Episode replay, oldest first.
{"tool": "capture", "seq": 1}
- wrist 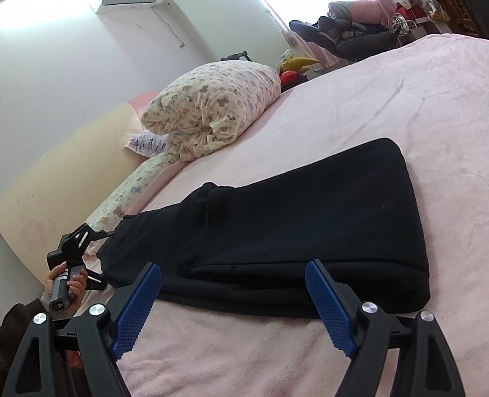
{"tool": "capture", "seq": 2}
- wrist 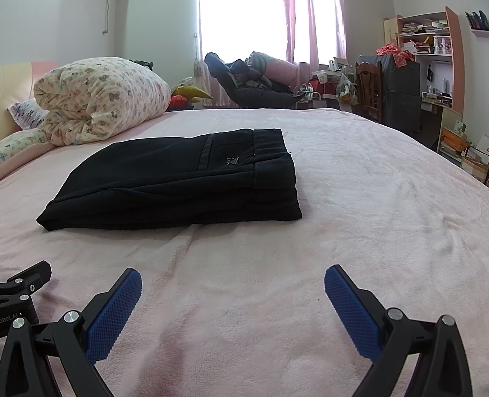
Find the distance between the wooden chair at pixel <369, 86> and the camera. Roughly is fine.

153 cm

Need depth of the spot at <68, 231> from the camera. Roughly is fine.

20 cm

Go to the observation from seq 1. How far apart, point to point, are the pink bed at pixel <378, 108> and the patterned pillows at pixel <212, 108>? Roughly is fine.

57 cm

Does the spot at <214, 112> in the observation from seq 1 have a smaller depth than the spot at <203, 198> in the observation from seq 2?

nope

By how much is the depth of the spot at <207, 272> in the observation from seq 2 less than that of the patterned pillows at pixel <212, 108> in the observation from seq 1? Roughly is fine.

60 cm

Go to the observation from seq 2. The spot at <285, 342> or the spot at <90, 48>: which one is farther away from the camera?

the spot at <90, 48>

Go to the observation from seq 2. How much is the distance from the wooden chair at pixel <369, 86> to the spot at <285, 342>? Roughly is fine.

207 cm

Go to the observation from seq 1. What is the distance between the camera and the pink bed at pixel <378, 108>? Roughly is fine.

37 cm

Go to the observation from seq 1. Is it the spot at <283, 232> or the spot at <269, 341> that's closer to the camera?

the spot at <269, 341>

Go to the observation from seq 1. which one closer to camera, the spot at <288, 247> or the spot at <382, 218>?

the spot at <382, 218>

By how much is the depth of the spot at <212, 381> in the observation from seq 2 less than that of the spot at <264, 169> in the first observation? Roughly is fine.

36 cm

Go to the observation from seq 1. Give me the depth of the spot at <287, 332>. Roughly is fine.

14 cm

